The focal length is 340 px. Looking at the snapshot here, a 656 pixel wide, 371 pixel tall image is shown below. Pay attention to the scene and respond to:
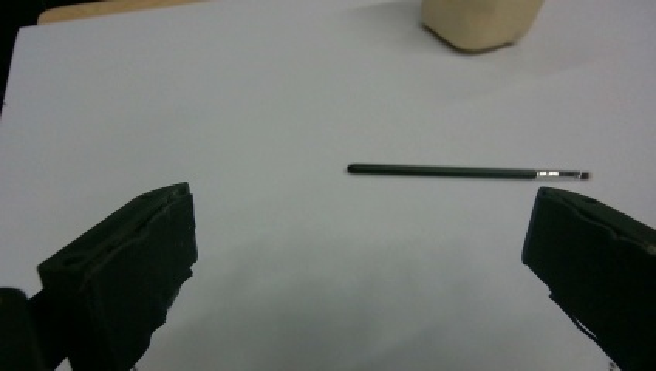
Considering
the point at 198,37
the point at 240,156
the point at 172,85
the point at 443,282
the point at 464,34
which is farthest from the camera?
the point at 198,37

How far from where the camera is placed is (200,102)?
0.810 feet

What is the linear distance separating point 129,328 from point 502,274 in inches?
6.43

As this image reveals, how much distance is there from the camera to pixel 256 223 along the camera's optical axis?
0.597 feet

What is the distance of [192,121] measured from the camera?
0.768 feet

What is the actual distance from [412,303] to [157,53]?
0.287 m

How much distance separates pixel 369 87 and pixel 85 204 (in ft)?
0.673

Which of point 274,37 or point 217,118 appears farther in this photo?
point 274,37

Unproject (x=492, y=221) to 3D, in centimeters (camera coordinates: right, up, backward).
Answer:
(9.2, -2.0, -18.7)

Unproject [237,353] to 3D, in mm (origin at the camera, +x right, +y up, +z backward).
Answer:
(-38, -70, -141)

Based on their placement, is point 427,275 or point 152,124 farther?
point 152,124

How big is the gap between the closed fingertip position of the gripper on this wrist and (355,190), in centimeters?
8.5

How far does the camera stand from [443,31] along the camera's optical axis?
30.3 centimetres

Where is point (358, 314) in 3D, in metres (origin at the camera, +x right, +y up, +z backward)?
(0.014, -0.059, -0.152)

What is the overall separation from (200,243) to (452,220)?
5.36 inches

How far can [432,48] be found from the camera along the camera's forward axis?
12.12 inches

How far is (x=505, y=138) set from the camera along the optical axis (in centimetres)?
23.1

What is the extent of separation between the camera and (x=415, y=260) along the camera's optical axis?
6.71 inches

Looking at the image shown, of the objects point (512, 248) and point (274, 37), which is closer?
point (512, 248)

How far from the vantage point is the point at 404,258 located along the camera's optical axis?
17.1 centimetres

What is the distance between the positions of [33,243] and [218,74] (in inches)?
6.61

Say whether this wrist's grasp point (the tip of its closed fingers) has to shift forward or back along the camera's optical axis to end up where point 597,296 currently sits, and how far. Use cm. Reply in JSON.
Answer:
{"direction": "back", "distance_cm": 4.4}

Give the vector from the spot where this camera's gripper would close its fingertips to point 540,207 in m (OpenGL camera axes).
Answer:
(0.043, 0.002, 0.031)

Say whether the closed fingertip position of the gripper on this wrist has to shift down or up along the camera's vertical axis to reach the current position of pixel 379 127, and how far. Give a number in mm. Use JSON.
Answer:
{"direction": "up", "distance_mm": 48}

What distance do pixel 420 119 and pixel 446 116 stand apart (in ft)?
0.067

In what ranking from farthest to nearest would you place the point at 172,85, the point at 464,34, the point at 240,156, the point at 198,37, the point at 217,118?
the point at 198,37 → the point at 464,34 → the point at 172,85 → the point at 217,118 → the point at 240,156

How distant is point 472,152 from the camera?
0.727 ft
